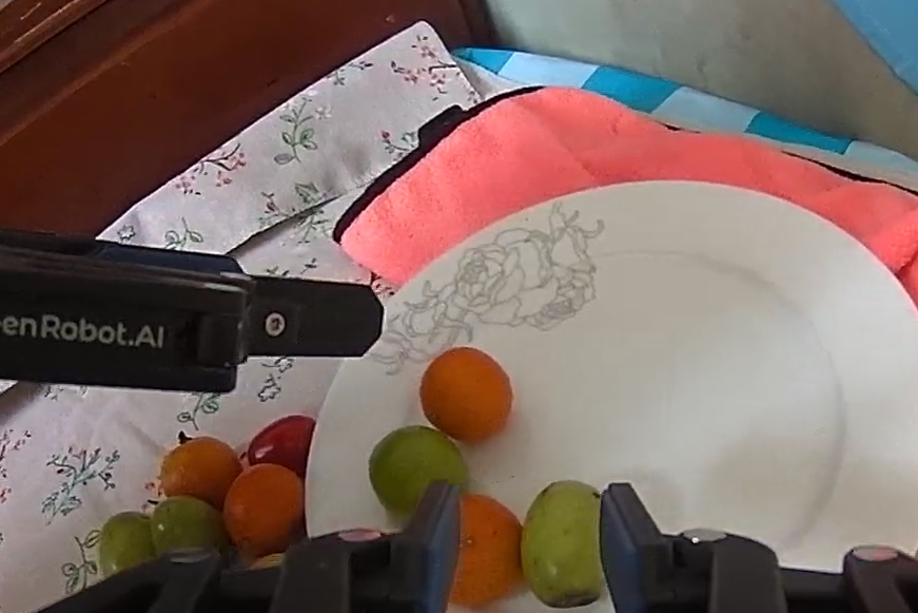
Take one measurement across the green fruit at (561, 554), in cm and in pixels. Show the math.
Physical span ≈ 3.4 cm
Edge pixels: (558, 481), (564, 607)
Span in pixels = √((564 - 558)² + (607 - 481)²) = 126 px
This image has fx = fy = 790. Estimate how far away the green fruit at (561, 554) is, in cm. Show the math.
Depth = focal length × physical span / span in pixels = 790 × 3.4 / 126 = 21.3 cm
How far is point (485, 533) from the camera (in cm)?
20.7
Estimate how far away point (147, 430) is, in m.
0.316
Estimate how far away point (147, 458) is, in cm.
30.4
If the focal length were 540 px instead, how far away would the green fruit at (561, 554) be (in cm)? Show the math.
Depth = focal length × physical span / span in pixels = 540 × 3.4 / 126 = 14.6 cm
